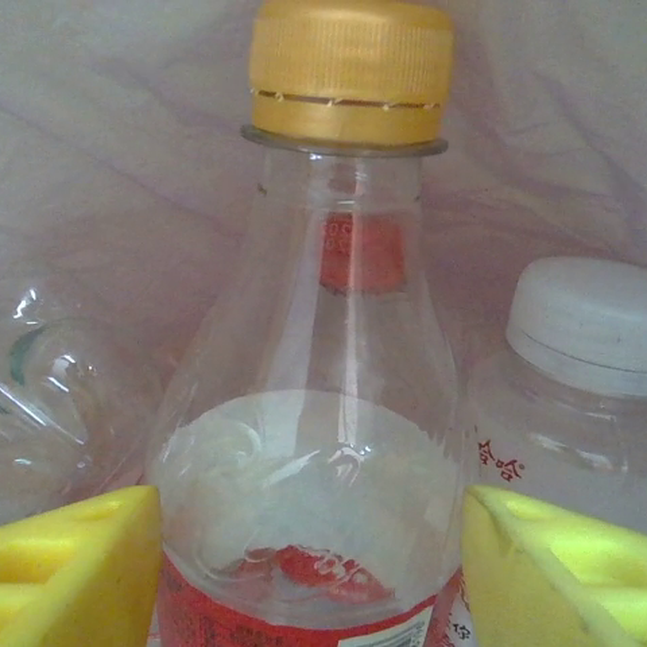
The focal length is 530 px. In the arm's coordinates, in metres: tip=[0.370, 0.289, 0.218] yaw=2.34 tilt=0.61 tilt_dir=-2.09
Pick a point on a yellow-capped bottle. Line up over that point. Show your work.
Yellow-capped bottle: at (306, 465)
Going straight down, the gripper lands at: (328, 495)
Gap right in the image ≈ -0.004 m
Gap up in the image ≈ 0.006 m
Image right, in the arm's axes = (cos(yaw), sin(yaw)) = (cos(2.34), sin(2.34)) = (-0.696, 0.718)
Image up, in the arm's axes = (-sin(yaw), cos(yaw)) = (-0.718, -0.696)
Move = gap right * image right + gap up * image up = -0.004 * (-0.696, 0.718) + 0.006 * (-0.718, -0.696) = (-0.002, -0.007) m
Goal = tip + move = (0.370, 0.289) + (-0.002, -0.007) = (0.368, 0.282) m
Distance to move = sqrt((-0.002)^2 + (-0.007)^2) = 0.007 m
Lined up to begin with (within 0.02 m)? 0.007 < 0.02, so yes
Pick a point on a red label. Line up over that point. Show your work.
Red label: at (188, 605)
Going straight down, the gripper lands at: (328, 495)
Gap right in the image ≈ -0.033 m
Gap up in the image ≈ -0.027 m
Image right, in the arm's axes = (cos(yaw), sin(yaw)) = (cos(2.34), sin(2.34)) = (-0.696, 0.718)
Image up, in the arm's axes = (-sin(yaw), cos(yaw)) = (-0.718, -0.696)
Move = gap right * image right + gap up * image up = -0.033 * (-0.696, 0.718) + (-0.027) * (-0.718, -0.696) = (0.042, -0.005) m
Goal = tip + move = (0.370, 0.289) + (0.042, -0.005) = (0.412, 0.284) m
Distance to move = sqrt(0.042^2 + (-0.005)^2) = 0.042 m
Lined up to begin with (within 0.02 m)? 0.042 >= 0.02, so no
